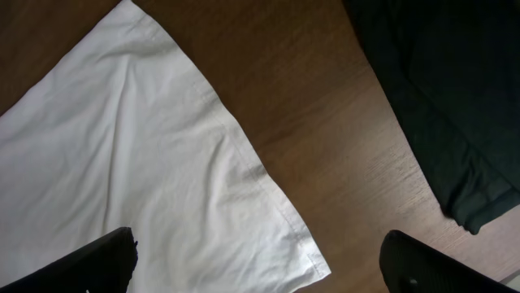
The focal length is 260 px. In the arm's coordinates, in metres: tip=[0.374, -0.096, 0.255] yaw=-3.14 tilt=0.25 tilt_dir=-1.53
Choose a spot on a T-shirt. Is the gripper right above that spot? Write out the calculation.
T-shirt: pixel (309, 260)
Spot straight below the gripper: (260, 136)
Error right in the image ~ 0.074 m
Error up in the image ~ -0.184 m
Image right, in the arm's axes = (cos(yaw), sin(yaw)) = (cos(-3.14), sin(-3.14)) = (-1.000, -0.002)
Image up, in the arm's axes = (-sin(yaw), cos(yaw)) = (0.002, -1.000)
Move = error right * image right + error up * image up = 0.074 * (-1.000, -0.002) + (-0.184) * (0.002, -1.000) = (-0.074, 0.184) m
New position = tip + move = (0.374, -0.096) + (-0.074, 0.184) = (0.300, 0.088) m
Distance to move = sqrt((-0.074)**2 + 0.184**2) = 0.198 m
Lined up (within 0.02 m)? 0.198 >= 0.02, so no
